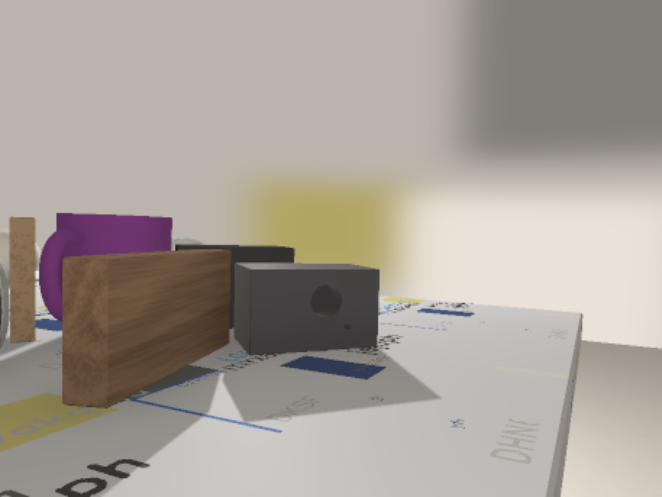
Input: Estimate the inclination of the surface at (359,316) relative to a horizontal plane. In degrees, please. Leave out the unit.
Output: 90
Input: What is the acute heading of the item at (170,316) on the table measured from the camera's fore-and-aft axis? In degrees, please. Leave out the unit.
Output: 11
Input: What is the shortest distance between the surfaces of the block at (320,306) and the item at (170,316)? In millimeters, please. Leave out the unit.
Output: 7
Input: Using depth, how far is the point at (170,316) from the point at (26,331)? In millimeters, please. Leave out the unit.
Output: 136
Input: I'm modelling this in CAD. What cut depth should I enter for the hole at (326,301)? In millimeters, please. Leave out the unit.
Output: 18
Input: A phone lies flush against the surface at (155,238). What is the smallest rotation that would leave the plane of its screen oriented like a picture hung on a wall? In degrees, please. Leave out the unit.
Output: 1
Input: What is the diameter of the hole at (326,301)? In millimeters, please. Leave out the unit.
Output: 21
